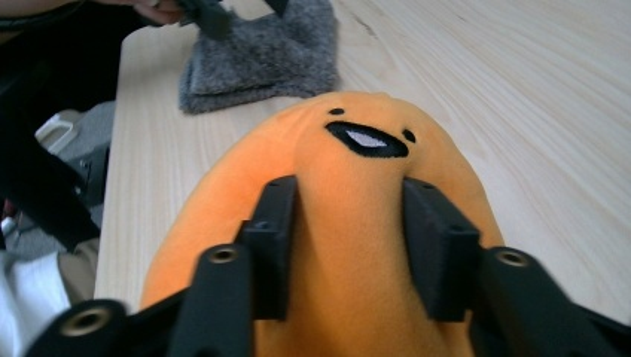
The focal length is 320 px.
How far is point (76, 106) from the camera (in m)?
1.19
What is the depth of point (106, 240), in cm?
22.1
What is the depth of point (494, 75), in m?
0.25
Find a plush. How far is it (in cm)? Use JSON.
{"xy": [353, 140], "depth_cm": 11.7}
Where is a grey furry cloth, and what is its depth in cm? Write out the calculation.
Pixel: (273, 61)
Opposite edges: (251, 21), (262, 99)
Apparent size = √((262 - 251)² + (99 - 21)²) = 79 px
Actual size ≈ 6.5 cm
Distance = focal length · actual size / apparent size = 320 · 6.5 / 79 = 26.3 cm
